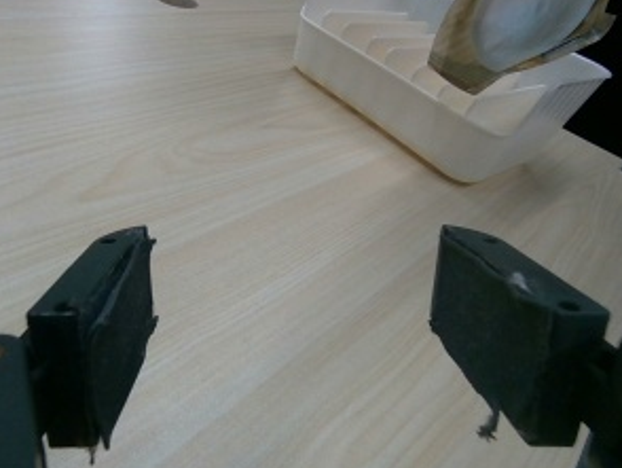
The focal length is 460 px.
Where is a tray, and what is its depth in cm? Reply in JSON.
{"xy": [455, 130], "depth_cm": 33.0}
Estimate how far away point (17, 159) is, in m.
0.253
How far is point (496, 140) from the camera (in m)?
0.320
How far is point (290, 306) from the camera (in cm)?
22.3
